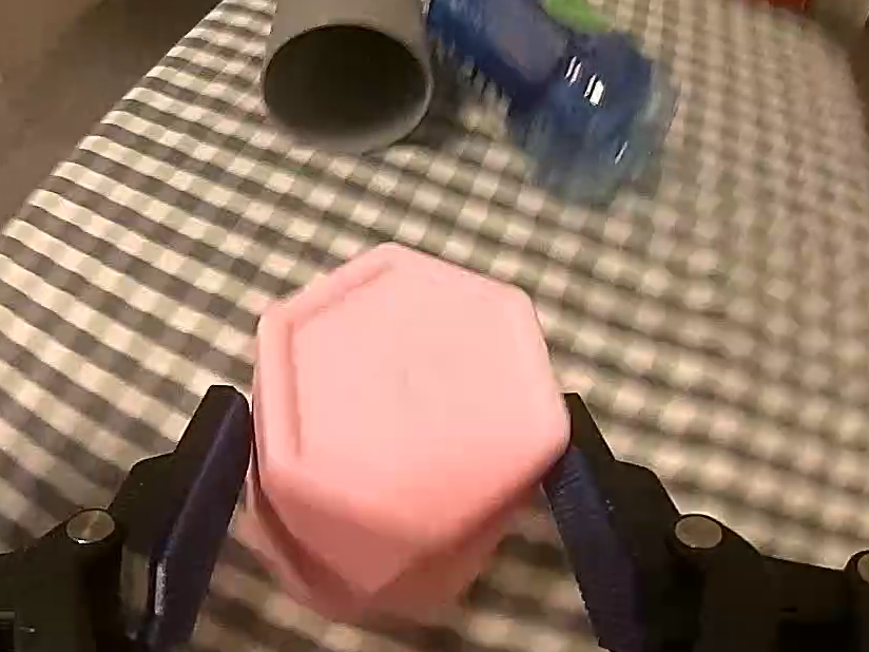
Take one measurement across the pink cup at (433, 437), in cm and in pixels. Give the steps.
Real size ≈ 4.9 cm
Edges: (255, 421), (562, 450)
Size in the image = √((562 - 255)² + (450 - 421)²) = 308 px
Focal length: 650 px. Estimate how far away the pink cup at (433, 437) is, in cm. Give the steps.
Depth = focal length × real size / size in the image = 650 × 4.9 / 308 = 10.3 cm
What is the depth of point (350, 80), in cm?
30.9
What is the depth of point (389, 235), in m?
0.264
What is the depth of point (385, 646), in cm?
16.9
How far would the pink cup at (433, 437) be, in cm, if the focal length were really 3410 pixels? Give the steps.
Depth = focal length × real size / size in the image = 3410 × 4.9 / 308 = 54.2 cm
